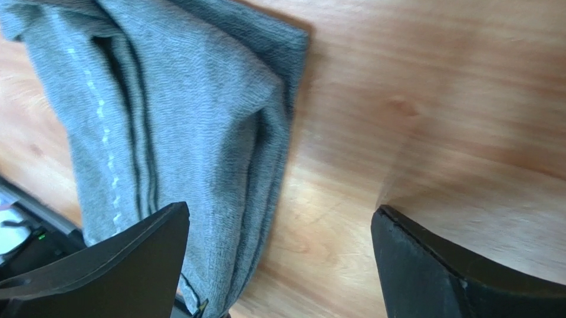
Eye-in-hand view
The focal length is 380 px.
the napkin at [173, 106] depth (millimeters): 179
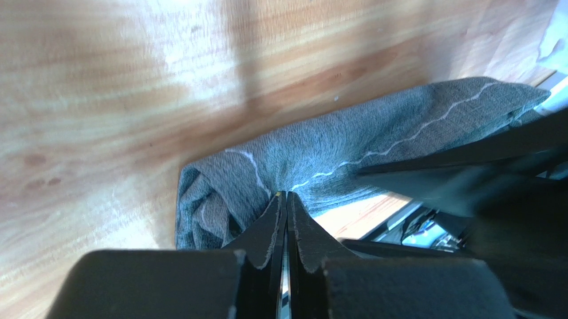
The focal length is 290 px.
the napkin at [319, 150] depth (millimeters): 159
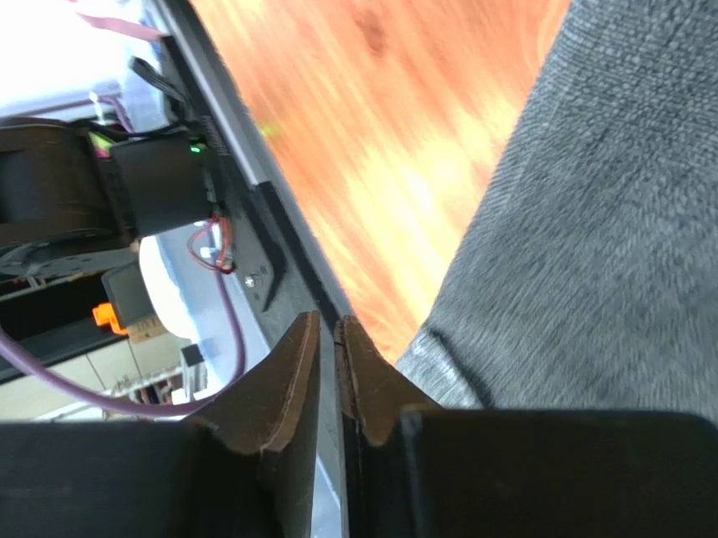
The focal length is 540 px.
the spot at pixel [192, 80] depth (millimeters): 348
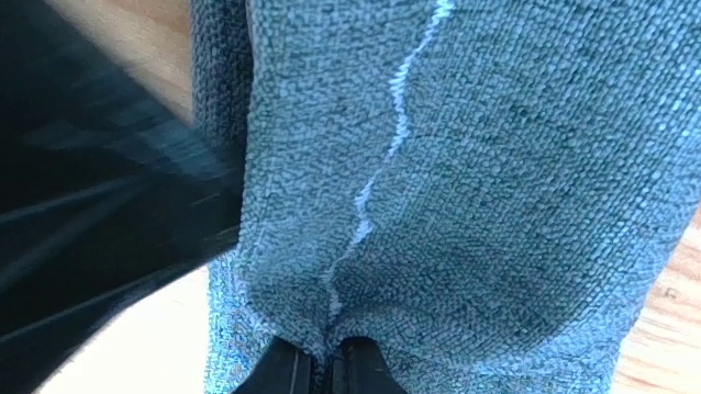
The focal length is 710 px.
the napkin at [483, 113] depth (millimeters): 111
